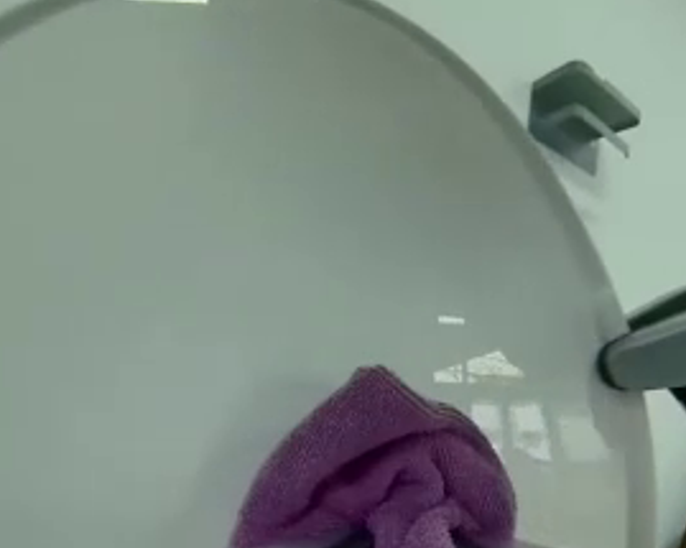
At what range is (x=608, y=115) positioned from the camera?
525 millimetres

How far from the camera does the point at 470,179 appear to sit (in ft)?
0.553

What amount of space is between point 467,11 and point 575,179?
1.019 ft

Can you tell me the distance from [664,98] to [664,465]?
0.875 metres

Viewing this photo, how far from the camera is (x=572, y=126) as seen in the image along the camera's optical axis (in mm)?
516

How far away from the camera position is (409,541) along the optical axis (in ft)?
0.283

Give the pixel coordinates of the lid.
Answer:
[144, 256]

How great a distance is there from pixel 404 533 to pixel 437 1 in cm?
63.5

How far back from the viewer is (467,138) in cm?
16.8

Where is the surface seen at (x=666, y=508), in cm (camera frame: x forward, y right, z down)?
(63.6, 79.7, 55.8)

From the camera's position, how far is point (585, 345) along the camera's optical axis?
159 mm

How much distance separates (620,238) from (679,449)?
1.907 feet

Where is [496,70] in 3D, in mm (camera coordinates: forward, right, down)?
(526, 215, -310)

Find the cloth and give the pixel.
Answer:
(378, 490)

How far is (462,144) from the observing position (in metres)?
0.168

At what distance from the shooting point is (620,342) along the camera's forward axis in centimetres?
15.2
